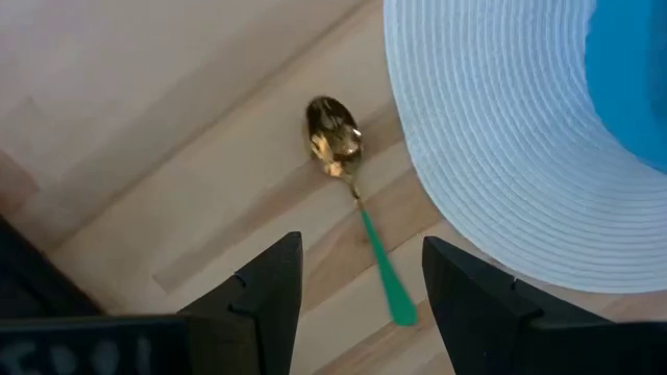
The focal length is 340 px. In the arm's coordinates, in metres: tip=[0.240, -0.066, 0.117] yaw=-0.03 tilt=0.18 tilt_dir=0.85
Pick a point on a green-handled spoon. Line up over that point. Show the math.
Green-handled spoon: pixel (354, 194)
Spot straight below the gripper: (333, 183)
Error right in the image ≈ 0.014 m
Error up in the image ≈ -0.008 m
Image right, in the arm's axes = (cos(yaw), sin(yaw)) = (cos(-0.03), sin(-0.03)) = (1.000, -0.030)
Image up, in the arm's axes = (-sin(yaw), cos(yaw)) = (0.030, 1.000)
Move = error right · image right + error up · image up = 0.014 · (1.000, -0.030) + (-0.008) · (0.030, 1.000) = (0.014, -0.008) m
New position = tip + move = (0.240, -0.066) + (0.014, -0.008) = (0.254, -0.074) m
Distance to move = √(0.014² + (-0.008)²) = 0.016 m
Already lined up (within 0.02 m)? 0.016 < 0.02, so yes
